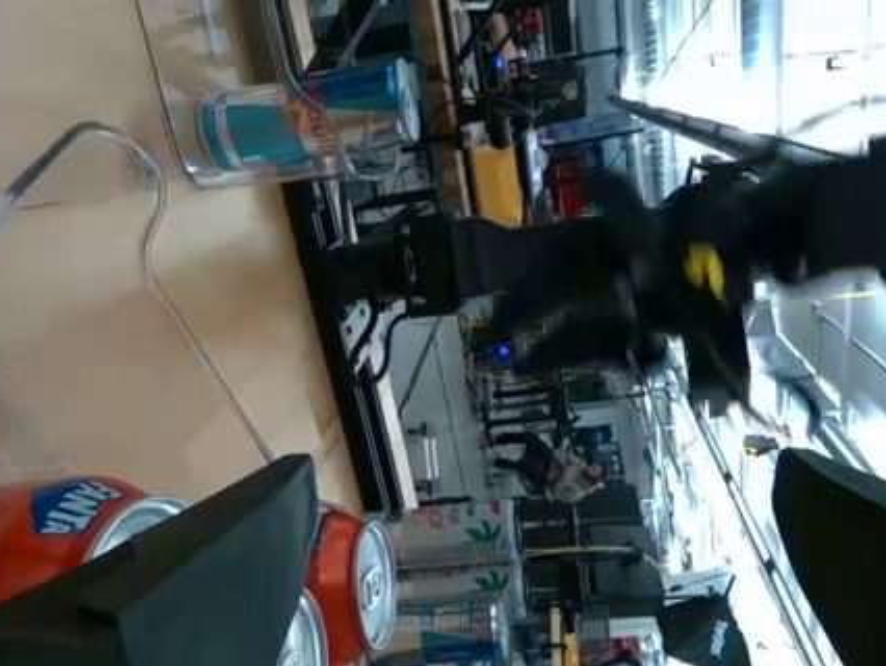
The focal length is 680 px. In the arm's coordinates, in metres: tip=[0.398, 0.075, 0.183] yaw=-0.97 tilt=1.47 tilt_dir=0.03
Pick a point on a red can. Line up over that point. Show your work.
Red can: pixel (67, 521)
Where the gripper would land: (68, 526)
Gap right in the image ~ 0.001 m
Gap up in the image ~ 0.001 m
Image right, in the arm's axes = (cos(yaw), sin(yaw)) = (cos(-0.97), sin(-0.97)) = (0.565, -0.825)
Image up, in the arm's axes = (-sin(yaw), cos(yaw)) = (0.825, 0.565)
Move = gap right * image right + gap up * image up = 0.001 * (0.565, -0.825) + 0.001 * (0.825, 0.565) = (0.001, 0.000) m
Target = tip + move = (0.398, 0.075) + (0.001, 0.000) = (0.399, 0.075) m
Distance to move = sqrt(0.001**2 + 0.000**2) = 0.001 m
Lined up before moving (within 0.02 m)? 0.001 < 0.02, so yes
